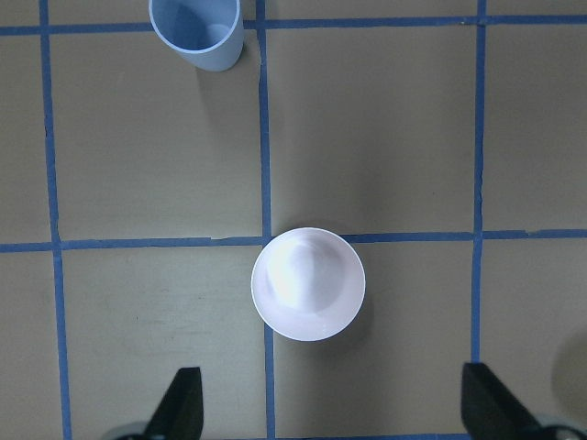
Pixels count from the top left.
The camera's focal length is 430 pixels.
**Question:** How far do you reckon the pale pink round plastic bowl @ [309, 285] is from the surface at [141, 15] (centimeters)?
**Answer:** ~34.8 centimeters

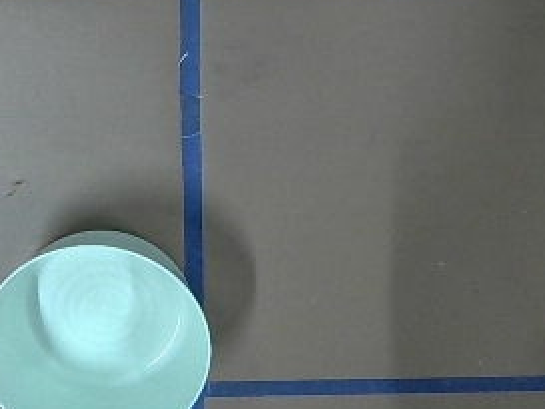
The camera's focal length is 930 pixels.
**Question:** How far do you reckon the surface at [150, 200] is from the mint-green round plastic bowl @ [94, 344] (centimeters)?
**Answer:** ~9.2 centimeters

